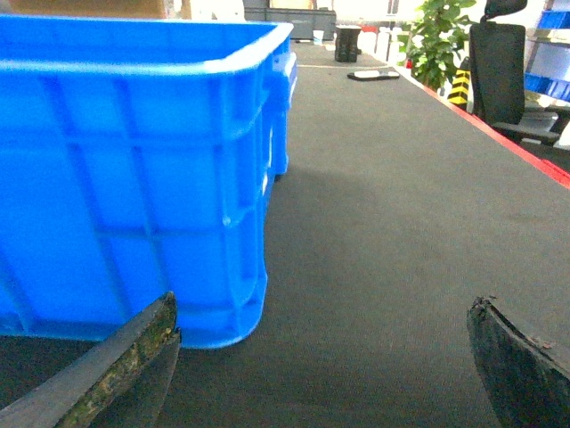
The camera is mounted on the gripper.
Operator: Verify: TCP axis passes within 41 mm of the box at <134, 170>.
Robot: Nope.
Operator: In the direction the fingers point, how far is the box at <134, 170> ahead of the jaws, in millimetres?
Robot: 70 mm.
